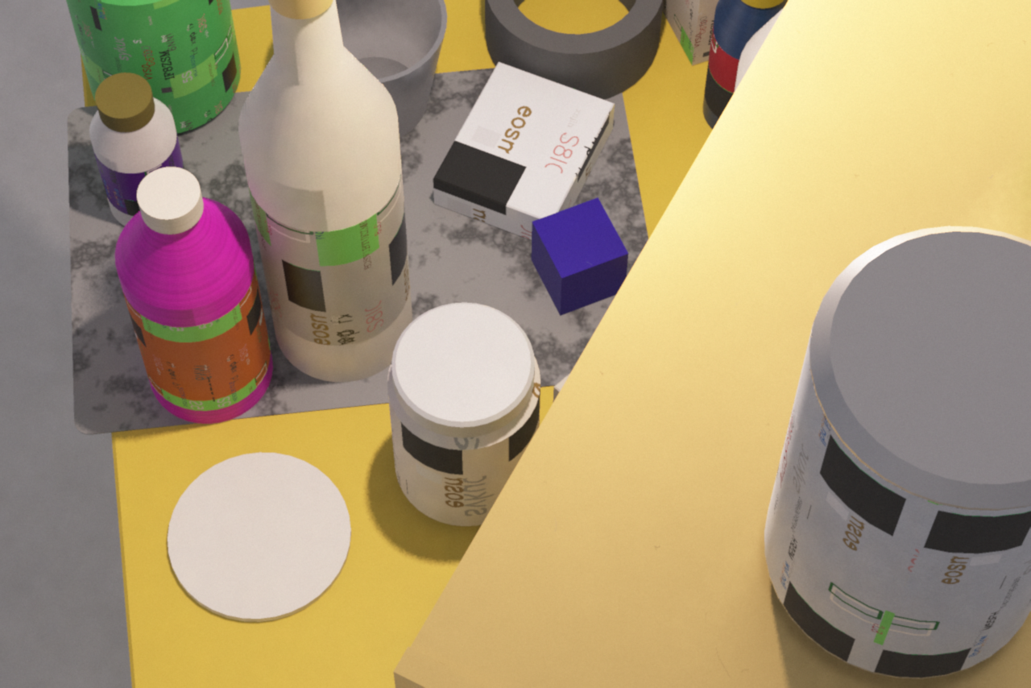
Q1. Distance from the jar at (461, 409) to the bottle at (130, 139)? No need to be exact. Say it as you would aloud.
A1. Twenty-six centimetres.

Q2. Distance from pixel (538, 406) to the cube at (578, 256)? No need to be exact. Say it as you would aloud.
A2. Twelve centimetres.

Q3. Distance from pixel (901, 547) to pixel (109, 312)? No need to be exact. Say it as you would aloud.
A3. Seventy-seven centimetres.

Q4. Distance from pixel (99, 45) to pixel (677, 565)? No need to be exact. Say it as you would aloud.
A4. Seventy centimetres.

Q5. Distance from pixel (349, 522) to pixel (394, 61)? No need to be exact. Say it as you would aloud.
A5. Thirty centimetres.

